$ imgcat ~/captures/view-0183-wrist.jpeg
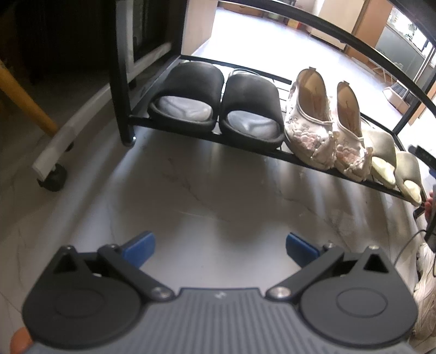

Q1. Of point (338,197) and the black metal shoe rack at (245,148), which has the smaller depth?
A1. The black metal shoe rack at (245,148) is nearer the lens.

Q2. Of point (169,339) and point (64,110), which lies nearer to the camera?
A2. Point (169,339) is nearer the lens.

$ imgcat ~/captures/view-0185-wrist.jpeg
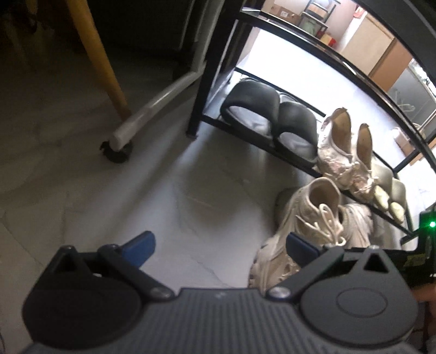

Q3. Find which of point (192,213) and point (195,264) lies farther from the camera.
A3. Probably point (192,213).

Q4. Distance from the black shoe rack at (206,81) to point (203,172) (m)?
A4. Roughly 0.152 m in a straight line.

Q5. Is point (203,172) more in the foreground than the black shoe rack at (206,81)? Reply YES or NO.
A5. NO

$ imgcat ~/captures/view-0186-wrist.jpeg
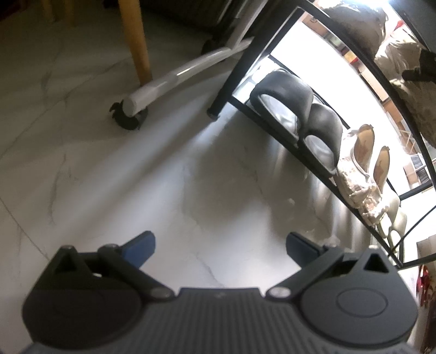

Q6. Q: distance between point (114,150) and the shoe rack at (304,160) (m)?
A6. Just about 0.299 m.

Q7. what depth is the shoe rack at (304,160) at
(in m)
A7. I'd estimate 0.326 m.

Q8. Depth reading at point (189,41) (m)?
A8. About 0.417 m from the camera.

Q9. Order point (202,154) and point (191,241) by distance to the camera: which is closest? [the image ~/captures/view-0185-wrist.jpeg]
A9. Point (191,241) is in front.

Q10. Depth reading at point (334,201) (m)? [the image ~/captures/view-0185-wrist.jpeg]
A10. It's about 0.284 m away.

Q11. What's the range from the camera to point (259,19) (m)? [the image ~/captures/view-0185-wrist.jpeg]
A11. About 0.188 m.

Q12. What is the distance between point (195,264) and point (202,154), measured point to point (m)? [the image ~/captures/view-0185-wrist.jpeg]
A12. The distance is about 0.197 m.

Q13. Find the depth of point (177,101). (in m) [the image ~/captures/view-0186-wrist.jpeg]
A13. It's roughly 0.321 m from the lens.

